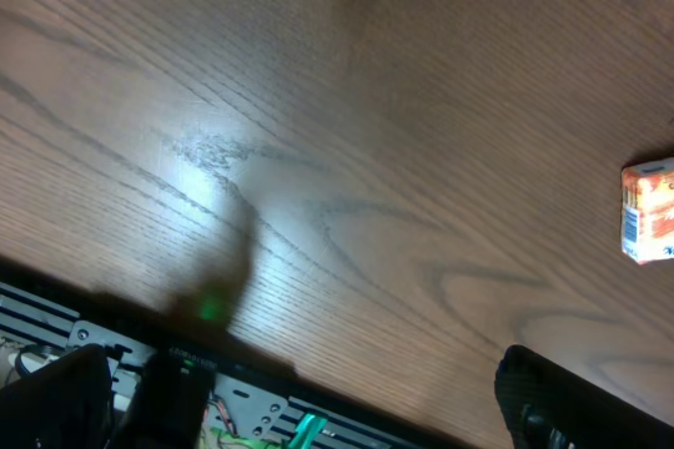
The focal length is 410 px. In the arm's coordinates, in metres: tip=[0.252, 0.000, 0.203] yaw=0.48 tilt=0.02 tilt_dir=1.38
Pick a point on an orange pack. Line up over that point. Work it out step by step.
Orange pack: at (660, 186)
Spot straight below the gripper: (297, 142)
Error right in the picture ≈ 0.251 m
Error up in the picture ≈ -0.021 m
Picture right, in the arm's axes = (cos(yaw), sin(yaw)) = (cos(0.48), sin(0.48)) = (0.887, 0.462)
Picture up, in the arm's axes = (-sin(yaw), cos(yaw)) = (-0.462, 0.887)
Move = error right · picture right + error up · picture up = 0.251 · (0.887, 0.462) + (-0.021) · (-0.462, 0.887) = (0.232, 0.097) m
New position = tip + move = (0.252, 0.000) + (0.232, 0.097) = (0.484, 0.097) m
Length of the move = √(0.232² + 0.097²) = 0.251 m
Lined up already (within 0.02 m)? 0.251 ≥ 0.02, so no
